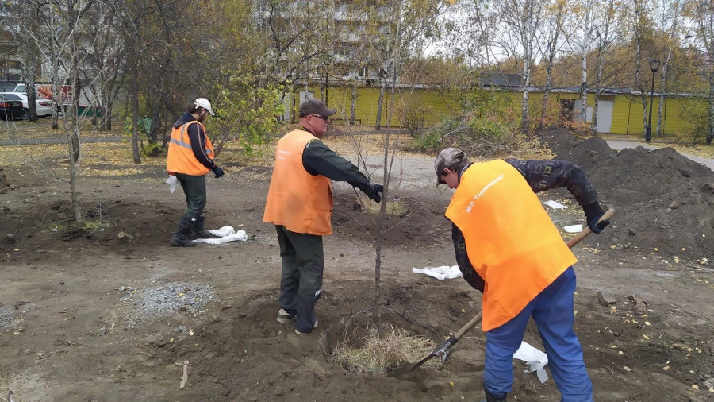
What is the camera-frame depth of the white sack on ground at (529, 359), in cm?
348.0
